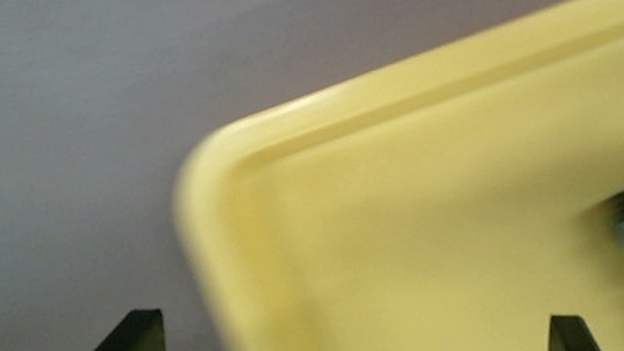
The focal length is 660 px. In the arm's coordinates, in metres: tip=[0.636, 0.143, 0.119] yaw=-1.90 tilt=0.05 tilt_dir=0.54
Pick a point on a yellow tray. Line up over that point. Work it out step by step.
Yellow tray: at (390, 230)
Going straight down, the gripper lands at: (389, 207)
Error right in the image: about -0.001 m
Error up in the image: about -0.011 m
Image right, in the arm's axes = (cos(yaw), sin(yaw)) = (cos(-1.90), sin(-1.90)) = (-0.323, -0.946)
Image up, in the arm's axes = (-sin(yaw), cos(yaw)) = (0.946, -0.323)
Move = error right * image right + error up * image up = -0.001 * (-0.323, -0.946) + (-0.011) * (0.946, -0.323) = (-0.010, 0.004) m
New position = tip + move = (0.636, 0.143) + (-0.010, 0.004) = (0.626, 0.147) m
Length of the move = sqrt((-0.010)^2 + 0.004^2) = 0.011 m
Lined up before the move (within 0.02 m)? 0.011 < 0.02, so yes
